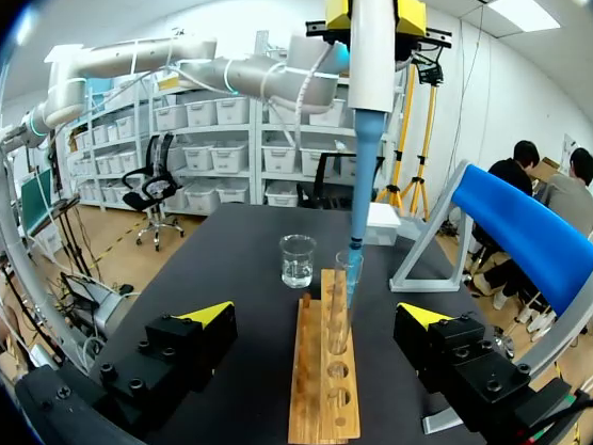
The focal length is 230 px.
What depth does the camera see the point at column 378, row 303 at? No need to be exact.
Estimated at 37 cm.
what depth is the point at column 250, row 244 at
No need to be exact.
I'd say 54 cm.
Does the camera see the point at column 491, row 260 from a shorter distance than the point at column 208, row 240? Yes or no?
no
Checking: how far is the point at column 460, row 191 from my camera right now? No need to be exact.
28 cm.
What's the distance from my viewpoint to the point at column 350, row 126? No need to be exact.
Maybe 175 cm.
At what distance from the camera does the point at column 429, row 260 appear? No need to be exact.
Around 48 cm.
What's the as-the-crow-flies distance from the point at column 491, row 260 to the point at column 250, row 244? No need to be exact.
It's about 234 cm.
